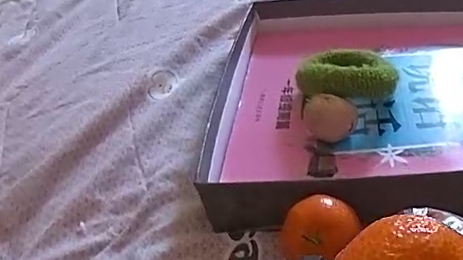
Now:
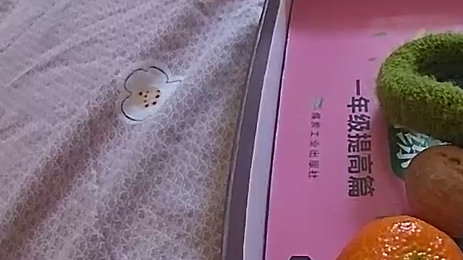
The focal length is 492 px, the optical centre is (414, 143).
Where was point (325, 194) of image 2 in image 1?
[263, 128]
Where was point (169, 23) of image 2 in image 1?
[178, 49]
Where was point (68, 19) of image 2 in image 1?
[107, 46]
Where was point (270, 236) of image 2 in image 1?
[230, 146]
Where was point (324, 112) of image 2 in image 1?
[268, 93]
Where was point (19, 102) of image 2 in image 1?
[77, 89]
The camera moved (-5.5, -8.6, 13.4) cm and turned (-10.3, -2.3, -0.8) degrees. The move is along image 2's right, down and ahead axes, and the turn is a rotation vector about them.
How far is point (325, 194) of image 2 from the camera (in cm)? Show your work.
In image 1: (263, 128)
Lens distortion: too large to triangulate
Estimated depth ≈ 17.9 cm
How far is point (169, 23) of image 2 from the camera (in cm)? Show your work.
In image 1: (178, 49)
Lens distortion: too large to triangulate
Estimated depth ≈ 22.4 cm
